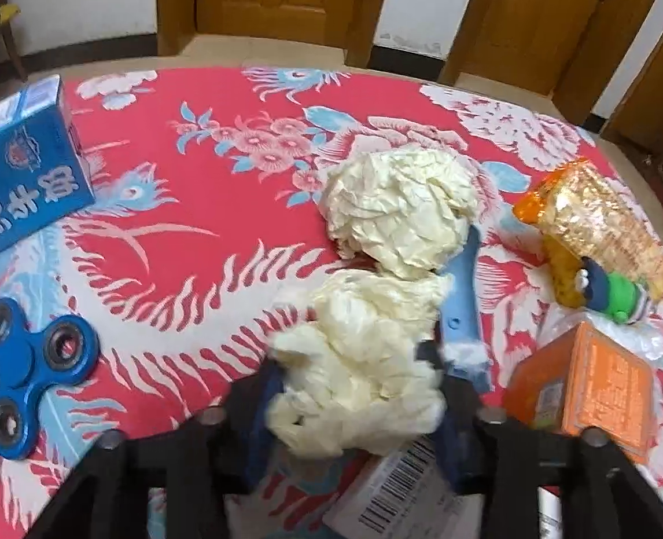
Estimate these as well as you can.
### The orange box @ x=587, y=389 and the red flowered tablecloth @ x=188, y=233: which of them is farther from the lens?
the red flowered tablecloth

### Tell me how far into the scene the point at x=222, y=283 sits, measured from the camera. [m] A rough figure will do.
I'd estimate 0.14 m.

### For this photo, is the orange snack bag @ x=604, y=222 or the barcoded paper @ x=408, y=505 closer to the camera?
Should be the barcoded paper.

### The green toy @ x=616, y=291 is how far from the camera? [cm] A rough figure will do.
12 cm from the camera.

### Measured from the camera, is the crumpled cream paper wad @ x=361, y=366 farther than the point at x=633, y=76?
No.

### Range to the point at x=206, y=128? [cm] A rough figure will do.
It's roughly 20 cm from the lens.

